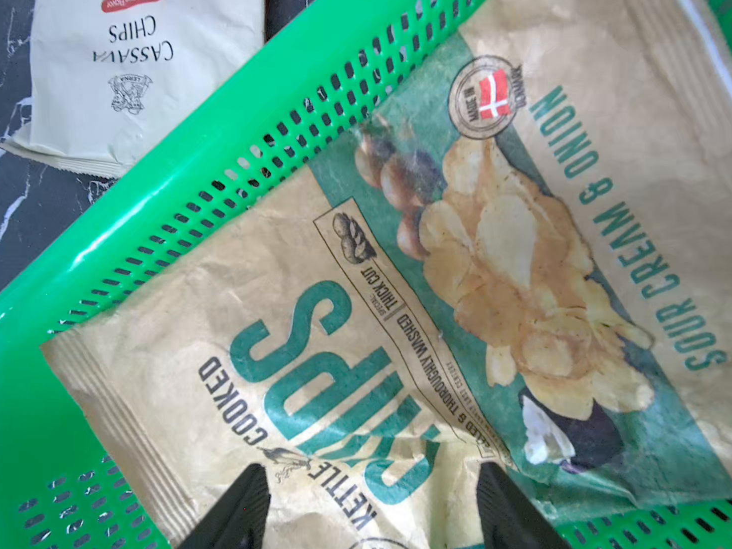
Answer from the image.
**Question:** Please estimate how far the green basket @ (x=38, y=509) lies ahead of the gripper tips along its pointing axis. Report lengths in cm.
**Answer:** 3.4cm

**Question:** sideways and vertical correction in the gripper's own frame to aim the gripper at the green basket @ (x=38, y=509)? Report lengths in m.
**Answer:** left 0.159m; down 0.070m

